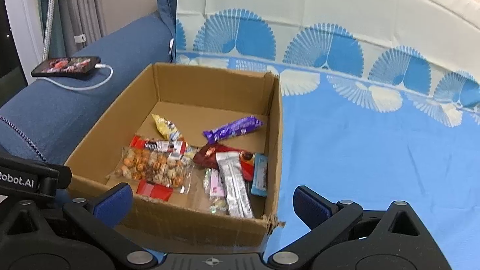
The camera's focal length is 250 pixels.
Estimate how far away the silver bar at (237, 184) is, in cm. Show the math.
Physical size ≈ 3.2 cm
Edge pixels: (224, 188), (245, 183)
Size in the image = √((245 − 224)² + (188 − 183)²) = 22 px
Depth = focal length × physical size / size in the image = 250 × 3.2 / 22 = 36.4 cm
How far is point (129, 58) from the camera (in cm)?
57.3
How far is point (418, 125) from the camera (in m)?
0.528
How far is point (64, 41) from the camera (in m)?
0.828
